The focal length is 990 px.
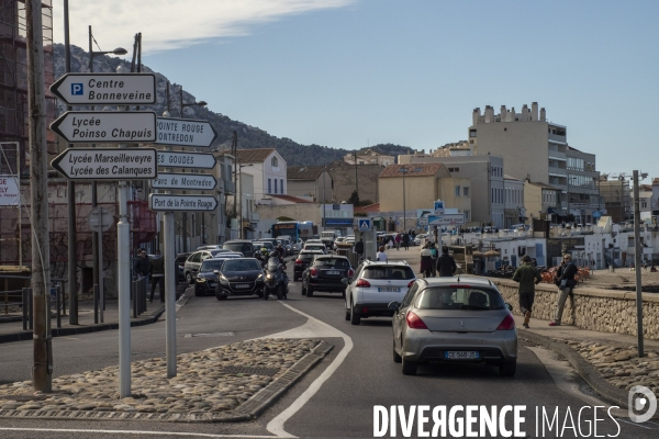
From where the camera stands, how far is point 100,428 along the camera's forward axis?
943cm

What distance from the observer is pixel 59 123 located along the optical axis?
11680 mm

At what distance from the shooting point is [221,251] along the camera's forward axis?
48.7 meters

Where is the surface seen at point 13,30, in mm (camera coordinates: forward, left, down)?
(45344, 14512, -8707)

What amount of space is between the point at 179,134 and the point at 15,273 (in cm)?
1997

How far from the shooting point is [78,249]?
39750mm

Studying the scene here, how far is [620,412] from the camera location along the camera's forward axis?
11016 millimetres

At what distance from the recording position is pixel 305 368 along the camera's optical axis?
1414cm

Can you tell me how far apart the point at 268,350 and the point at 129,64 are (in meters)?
23.4

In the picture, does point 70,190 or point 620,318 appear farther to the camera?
point 70,190

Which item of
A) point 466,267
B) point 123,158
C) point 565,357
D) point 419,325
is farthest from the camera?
point 466,267

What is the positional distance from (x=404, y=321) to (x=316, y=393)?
299 cm

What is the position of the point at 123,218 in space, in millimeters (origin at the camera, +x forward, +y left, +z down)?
(11648, 2431, -6)

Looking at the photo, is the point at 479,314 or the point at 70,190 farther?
the point at 70,190

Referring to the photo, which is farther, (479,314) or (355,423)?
(479,314)

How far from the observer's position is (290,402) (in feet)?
36.8

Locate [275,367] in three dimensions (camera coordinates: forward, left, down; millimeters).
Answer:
(14211, 783, 2128)

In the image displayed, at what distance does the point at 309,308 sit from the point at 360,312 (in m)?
6.46

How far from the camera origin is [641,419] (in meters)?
10.4

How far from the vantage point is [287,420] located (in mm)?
9922

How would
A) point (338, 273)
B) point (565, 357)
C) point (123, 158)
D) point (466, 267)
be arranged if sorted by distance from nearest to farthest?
point (123, 158)
point (565, 357)
point (338, 273)
point (466, 267)

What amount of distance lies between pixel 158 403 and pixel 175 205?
3.40m

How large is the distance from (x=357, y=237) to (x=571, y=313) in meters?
32.2
